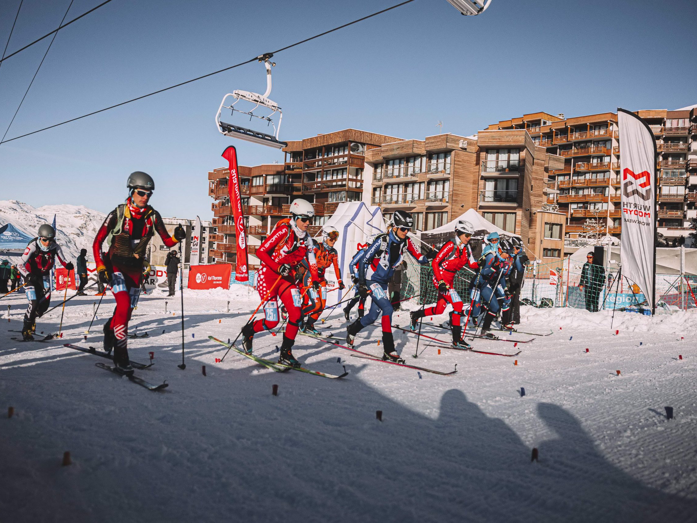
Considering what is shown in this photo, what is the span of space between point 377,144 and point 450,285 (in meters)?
48.2

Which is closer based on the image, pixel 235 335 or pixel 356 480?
pixel 356 480

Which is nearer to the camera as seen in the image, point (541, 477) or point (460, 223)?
point (541, 477)

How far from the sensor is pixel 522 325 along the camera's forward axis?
1337 cm

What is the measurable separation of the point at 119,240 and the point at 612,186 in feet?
207

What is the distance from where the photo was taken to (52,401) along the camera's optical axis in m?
4.07

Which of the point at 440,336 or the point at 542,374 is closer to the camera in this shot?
the point at 542,374

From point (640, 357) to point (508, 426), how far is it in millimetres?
5468

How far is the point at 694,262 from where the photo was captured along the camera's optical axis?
94.0ft

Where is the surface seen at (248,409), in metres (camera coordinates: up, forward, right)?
(-1.35, 4.29, -0.92)

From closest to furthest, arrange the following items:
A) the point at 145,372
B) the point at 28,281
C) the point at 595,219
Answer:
the point at 145,372, the point at 28,281, the point at 595,219

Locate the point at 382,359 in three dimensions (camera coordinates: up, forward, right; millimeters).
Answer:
(-1525, 7277, 529)

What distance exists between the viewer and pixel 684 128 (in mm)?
55770

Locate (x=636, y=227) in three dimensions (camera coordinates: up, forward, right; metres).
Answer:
(0.75, 10.32, 6.34)

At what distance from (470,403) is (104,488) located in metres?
3.46

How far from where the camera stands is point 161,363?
20.4 feet

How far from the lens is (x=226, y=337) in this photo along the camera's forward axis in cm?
875

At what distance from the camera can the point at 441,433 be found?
3884 mm

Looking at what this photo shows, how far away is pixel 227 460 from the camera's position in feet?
10.2

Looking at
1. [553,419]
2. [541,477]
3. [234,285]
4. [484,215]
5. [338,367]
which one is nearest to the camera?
[541,477]

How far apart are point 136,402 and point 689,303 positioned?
20089mm

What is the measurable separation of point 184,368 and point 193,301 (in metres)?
12.7

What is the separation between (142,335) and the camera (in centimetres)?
855
